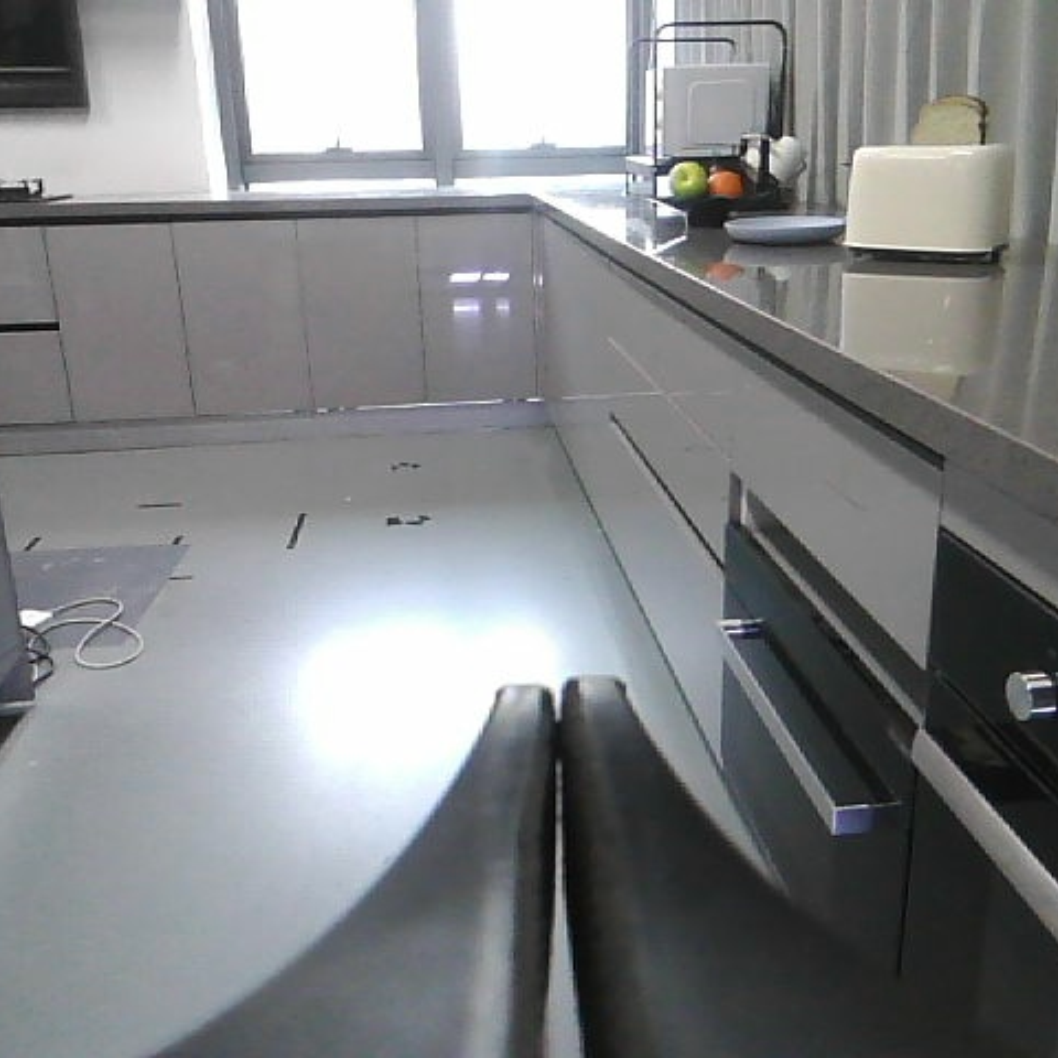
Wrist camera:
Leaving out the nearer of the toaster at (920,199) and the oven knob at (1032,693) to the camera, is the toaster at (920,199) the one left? yes
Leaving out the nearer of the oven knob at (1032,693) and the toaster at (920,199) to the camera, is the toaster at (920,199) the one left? yes
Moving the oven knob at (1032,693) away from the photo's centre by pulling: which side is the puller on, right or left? right
